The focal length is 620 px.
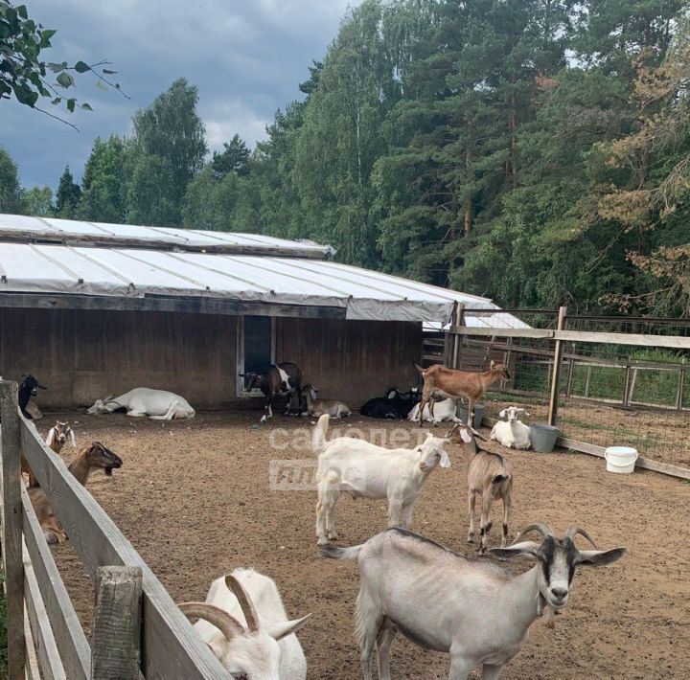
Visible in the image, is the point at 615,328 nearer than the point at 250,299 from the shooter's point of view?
No

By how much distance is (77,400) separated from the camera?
11.1m

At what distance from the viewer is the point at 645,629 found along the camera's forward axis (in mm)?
4020

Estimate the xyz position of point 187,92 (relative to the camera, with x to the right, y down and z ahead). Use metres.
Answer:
(-11.55, -18.14, 45.12)

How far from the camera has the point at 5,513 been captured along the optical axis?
9.66ft

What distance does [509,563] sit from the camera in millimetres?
4957

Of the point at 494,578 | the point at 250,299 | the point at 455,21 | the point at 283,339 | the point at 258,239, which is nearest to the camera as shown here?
the point at 494,578

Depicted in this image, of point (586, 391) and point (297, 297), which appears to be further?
point (586, 391)

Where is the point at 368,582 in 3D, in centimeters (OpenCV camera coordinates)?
(12, 128, 324)

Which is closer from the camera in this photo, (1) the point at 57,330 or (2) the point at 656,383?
(1) the point at 57,330

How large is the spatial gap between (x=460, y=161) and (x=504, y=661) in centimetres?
2643

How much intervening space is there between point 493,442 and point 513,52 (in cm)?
2159

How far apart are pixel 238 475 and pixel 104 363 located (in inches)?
198

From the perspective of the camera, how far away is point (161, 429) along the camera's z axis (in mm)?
10070

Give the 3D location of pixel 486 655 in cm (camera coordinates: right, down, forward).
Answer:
(67, 149, 290)

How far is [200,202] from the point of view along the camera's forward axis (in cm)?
4447

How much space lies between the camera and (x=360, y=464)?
527 centimetres

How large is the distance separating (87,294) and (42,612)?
798 cm

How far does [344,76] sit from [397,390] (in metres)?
23.0

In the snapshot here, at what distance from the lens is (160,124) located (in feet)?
149

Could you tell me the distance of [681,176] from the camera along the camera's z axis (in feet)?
50.8

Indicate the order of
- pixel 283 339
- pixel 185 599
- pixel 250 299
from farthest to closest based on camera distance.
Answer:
pixel 283 339
pixel 250 299
pixel 185 599

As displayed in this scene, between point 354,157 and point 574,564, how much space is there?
98.3 feet
